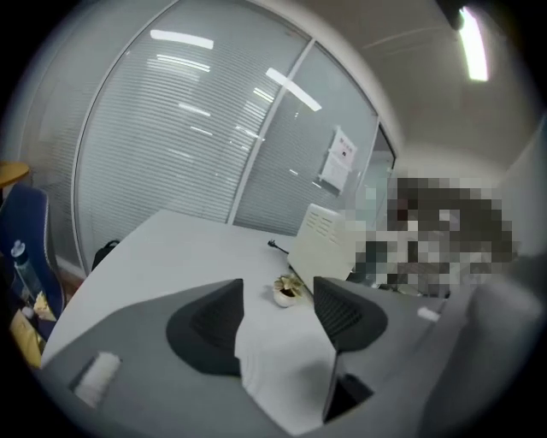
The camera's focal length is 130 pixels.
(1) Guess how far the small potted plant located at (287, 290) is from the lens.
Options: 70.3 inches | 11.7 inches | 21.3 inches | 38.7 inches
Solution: 11.7 inches
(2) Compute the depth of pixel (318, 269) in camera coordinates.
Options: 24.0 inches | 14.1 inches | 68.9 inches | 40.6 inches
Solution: 14.1 inches
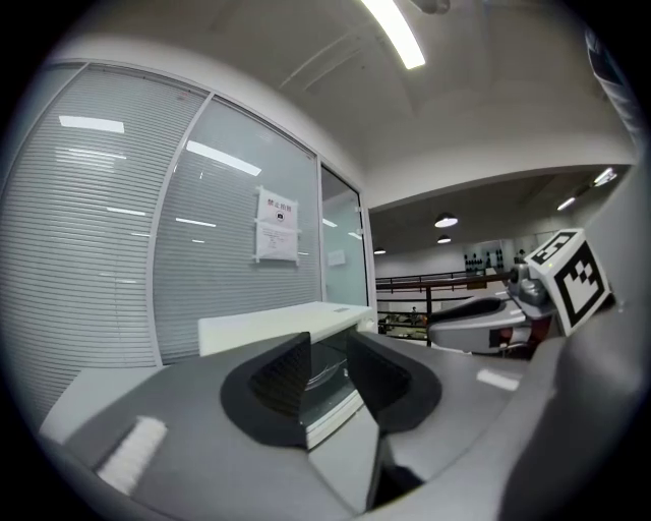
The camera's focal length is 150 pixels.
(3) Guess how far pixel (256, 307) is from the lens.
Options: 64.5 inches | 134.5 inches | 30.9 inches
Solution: 30.9 inches
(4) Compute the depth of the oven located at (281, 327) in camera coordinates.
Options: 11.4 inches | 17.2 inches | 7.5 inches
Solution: 11.4 inches
